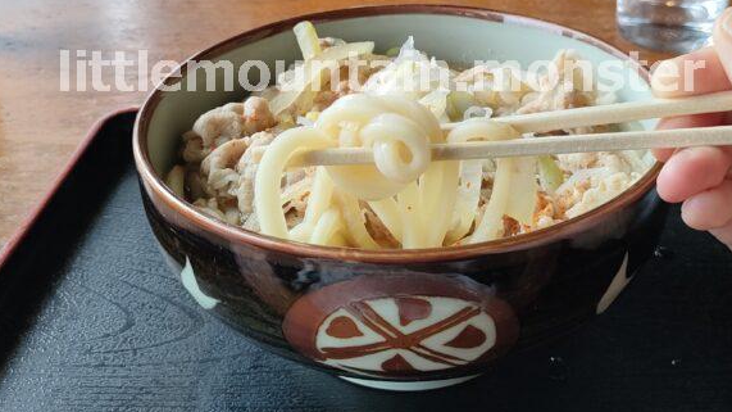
For this image, is the brown glazed bowl at [394, 286] less than 500 mm away from the camera? Answer in JSON. Answer: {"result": true}
I'm trying to figure out if the point at [627, 356] or the point at [349, 271] is closer to the camera. Which? Answer in JSON. Answer: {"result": "point at [349, 271]"}
How far away does the point at [10, 304] sit from the point where this was shot? In mm, please. Answer in JSON. Answer: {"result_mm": 455}
How far into the scene is the point at [105, 315], counting from the camera? In mm, please. Answer in JSON. Answer: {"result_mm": 451}
